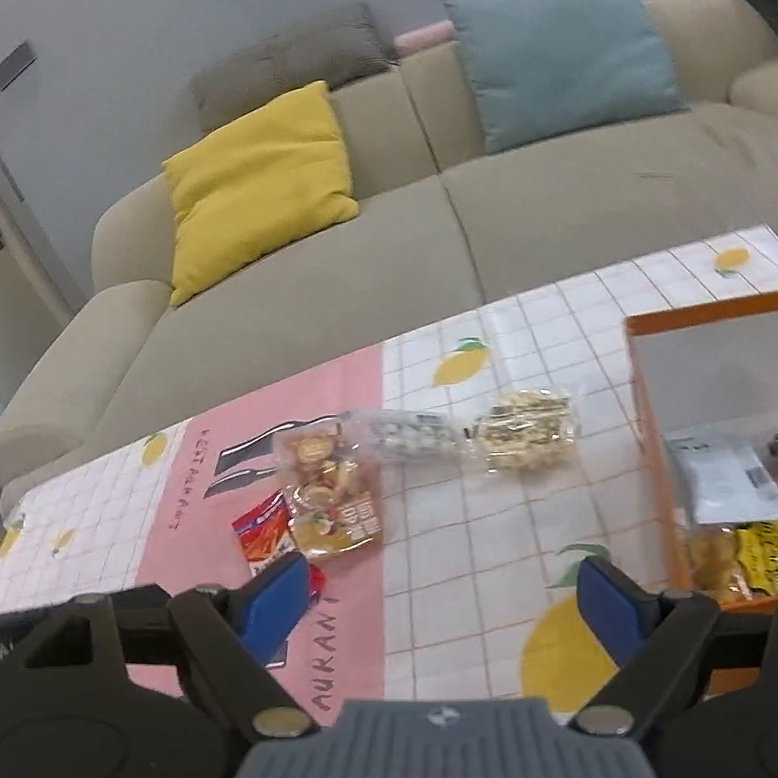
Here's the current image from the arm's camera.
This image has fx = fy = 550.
The distance separating the orange box near column 695, row 367 and the snack pack near column 325, row 470 is roughly 296 mm.
Out of the snack pack near column 325, row 470 and the orange box near column 695, row 367, closest to the camera is the orange box.
The real width of the snack pack near column 325, row 470 is roughly 70 mm.
